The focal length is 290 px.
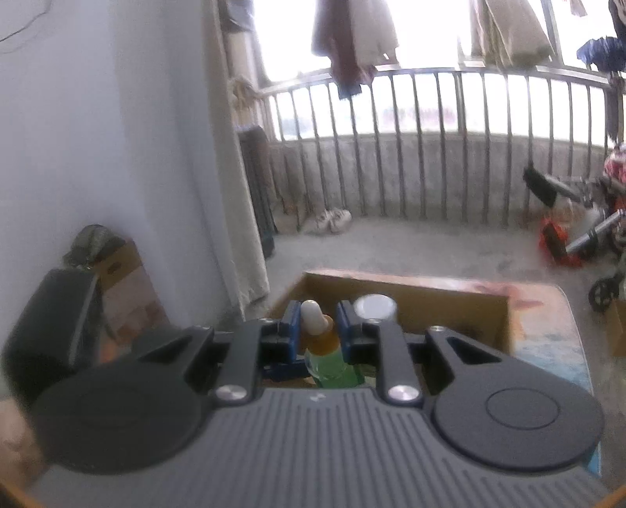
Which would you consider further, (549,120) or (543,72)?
(549,120)

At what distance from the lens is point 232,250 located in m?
1.212

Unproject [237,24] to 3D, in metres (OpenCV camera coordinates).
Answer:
(-0.537, -1.422, 1.493)

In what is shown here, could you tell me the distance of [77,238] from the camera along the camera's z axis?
3.619ft

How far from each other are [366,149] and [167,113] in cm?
140.9

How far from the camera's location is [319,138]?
7.001 ft

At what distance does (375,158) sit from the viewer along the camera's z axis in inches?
78.98

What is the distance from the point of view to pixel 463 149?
5.483ft

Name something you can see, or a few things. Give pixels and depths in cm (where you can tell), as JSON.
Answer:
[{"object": "stroller", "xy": [588, 238]}, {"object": "blue printed table", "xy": [556, 340], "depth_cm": 35.0}, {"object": "balcony railing", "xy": [411, 156], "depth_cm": 187.8}, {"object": "box", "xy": [430, 293], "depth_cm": 37.7}]

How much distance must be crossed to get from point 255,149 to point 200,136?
59.0cm

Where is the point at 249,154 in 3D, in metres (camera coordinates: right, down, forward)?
(-0.390, -0.479, 1.570)

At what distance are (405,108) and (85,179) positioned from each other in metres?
1.927

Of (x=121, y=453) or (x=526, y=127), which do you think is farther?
(x=526, y=127)

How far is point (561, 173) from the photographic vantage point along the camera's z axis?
1.366 m

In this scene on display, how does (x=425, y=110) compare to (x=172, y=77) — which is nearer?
(x=172, y=77)

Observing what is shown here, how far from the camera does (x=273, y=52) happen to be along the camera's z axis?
1969 millimetres

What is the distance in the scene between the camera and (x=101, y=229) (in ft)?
3.544

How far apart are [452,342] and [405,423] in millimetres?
42
